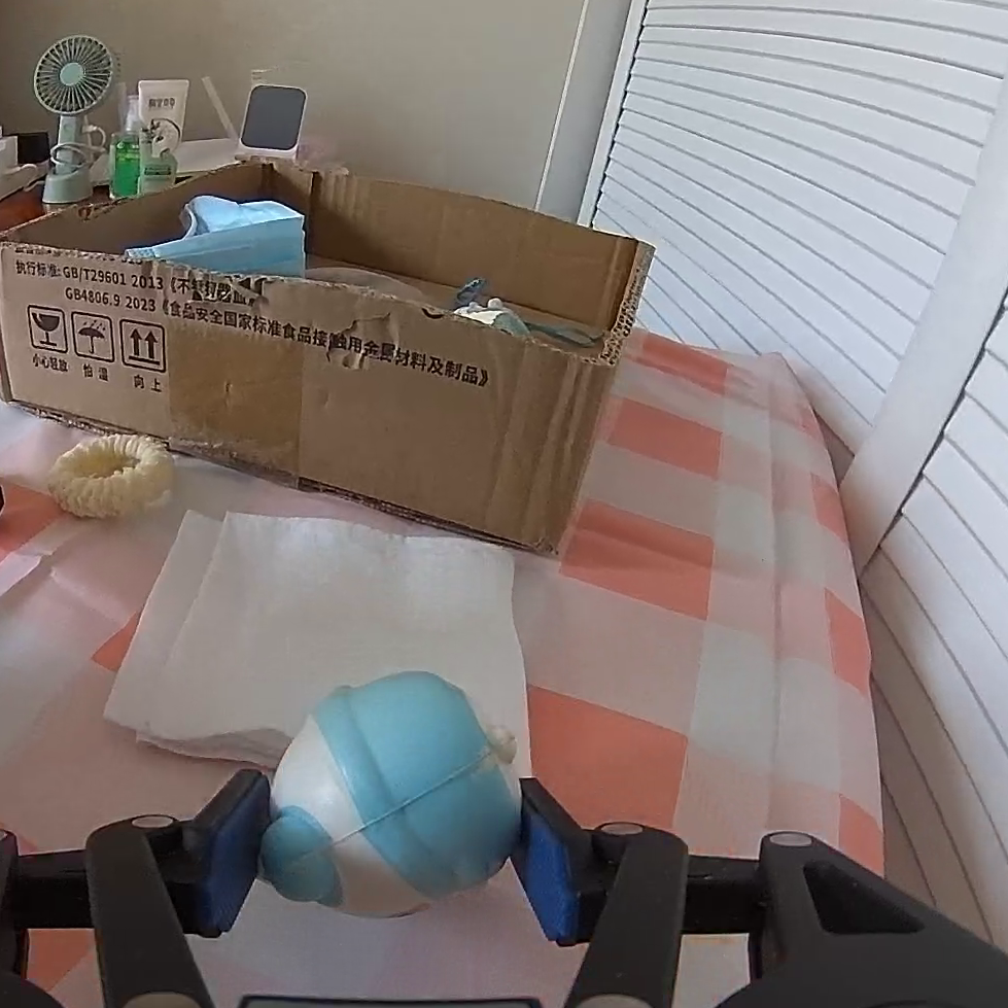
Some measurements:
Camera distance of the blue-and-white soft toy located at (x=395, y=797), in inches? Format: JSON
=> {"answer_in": 4.4}
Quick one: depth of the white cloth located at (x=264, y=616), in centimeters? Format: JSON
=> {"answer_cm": 22.5}
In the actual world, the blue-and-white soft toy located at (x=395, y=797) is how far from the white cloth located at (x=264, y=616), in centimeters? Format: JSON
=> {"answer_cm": 12.3}
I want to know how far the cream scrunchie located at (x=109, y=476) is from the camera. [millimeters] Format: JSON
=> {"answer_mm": 274}
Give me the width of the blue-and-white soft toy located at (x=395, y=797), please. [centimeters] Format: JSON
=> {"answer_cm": 4.0}
